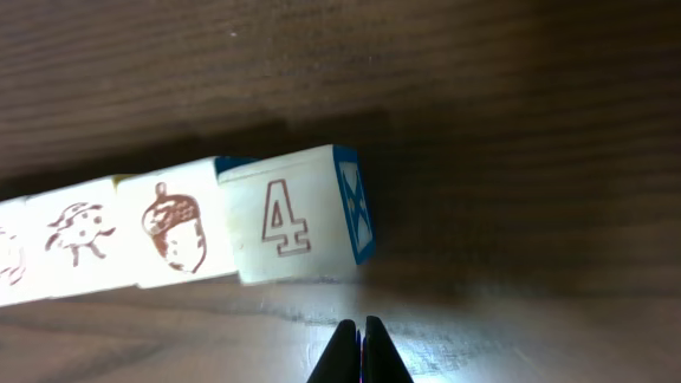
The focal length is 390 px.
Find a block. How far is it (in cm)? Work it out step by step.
Position in the image: (298, 214)
Opposite edges: (284, 154), (311, 276)
Span in the image = sqrt((311 - 284)^2 + (276 - 154)^2) = 125 px
Actual span: about 2.9 cm
Depth = focal length * actual span / span in the image = 390 * 2.9 / 125 = 9.0 cm
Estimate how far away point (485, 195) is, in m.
0.11
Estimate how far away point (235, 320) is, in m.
0.13
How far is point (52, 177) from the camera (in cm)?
14.1
